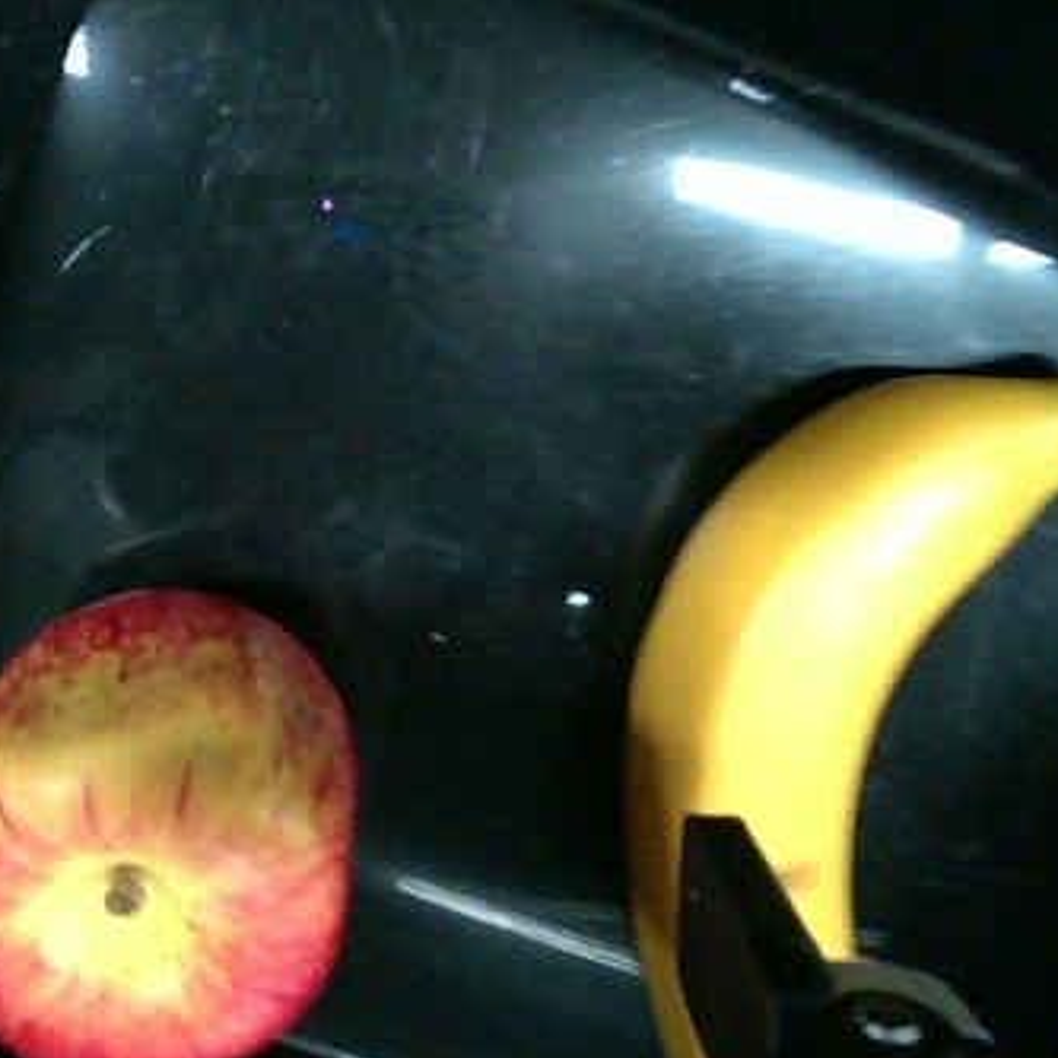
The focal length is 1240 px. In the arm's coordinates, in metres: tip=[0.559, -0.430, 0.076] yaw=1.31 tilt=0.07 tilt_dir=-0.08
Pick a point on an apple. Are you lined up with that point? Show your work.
Apple: pixel (154, 767)
Spot straight below the gripper: (324, 806)
Offset right in the picture: about -0.024 m
Offset up in the picture: about 0.010 m
Picture right, in the arm's axes = (cos(yaw), sin(yaw)) = (cos(1.31), sin(1.31)) = (0.258, 0.966)
Picture up, in the arm's axes = (-sin(yaw), cos(yaw)) = (-0.966, 0.258)
Move = offset right * picture right + offset up * picture up = -0.024 * (0.258, 0.966) + 0.010 * (-0.966, 0.258) = (-0.016, -0.021) m
Goal = tip + move = (0.559, -0.430) + (-0.016, -0.021) = (0.543, -0.451) m
Distance to move = sqrt((-0.016)^2 + (-0.021)^2) = 0.026 m
Lined up (within 0.02 m)? 0.026 >= 0.02, so no
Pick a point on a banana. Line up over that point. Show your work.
Banana: pixel (834, 554)
Spot straight below the gripper: (324, 806)
Offset right in the picture: about 0.083 m
Offset up in the picture: about 0.034 m
Picture right, in the arm's axes = (cos(yaw), sin(yaw)) = (cos(1.31), sin(1.31)) = (0.258, 0.966)
Picture up, in the arm's axes = (-sin(yaw), cos(yaw)) = (-0.966, 0.258)
Move = offset right * picture right + offset up * picture up = 0.083 * (0.258, 0.966) + 0.034 * (-0.966, 0.258) = (-0.011, 0.089) m
Goal = tip + move = (0.559, -0.430) + (-0.011, 0.089) = (0.548, -0.341) m
Distance to move = sqrt((-0.011)^2 + 0.089^2) = 0.090 m
Lined up to begin with (within 0.02 m)? 0.090 >= 0.02, so no
